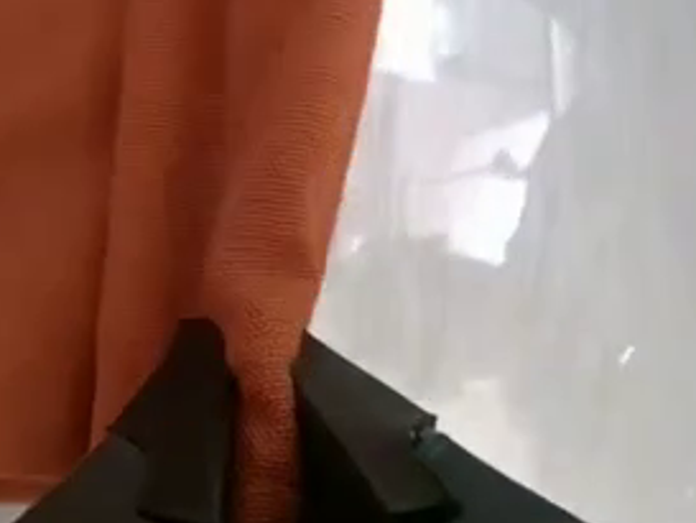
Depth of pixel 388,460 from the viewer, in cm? 7.2 cm
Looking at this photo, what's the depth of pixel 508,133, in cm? 21.8 cm
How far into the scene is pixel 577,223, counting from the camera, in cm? 23.7 cm
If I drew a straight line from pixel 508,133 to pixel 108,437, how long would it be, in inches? 6.5 in
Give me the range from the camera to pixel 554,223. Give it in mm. 230 mm
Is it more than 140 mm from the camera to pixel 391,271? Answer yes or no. yes
